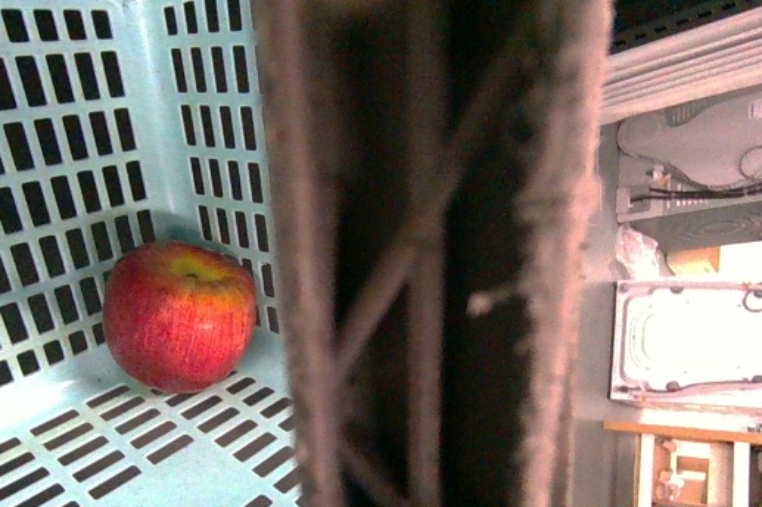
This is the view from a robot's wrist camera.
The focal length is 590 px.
### Drag the apple horizontally toward the nearest side edge of the frame. Which of its sides is at the back, left or right?
right

### Relative to the apple, is the camera's pointing error a leftward one?
no

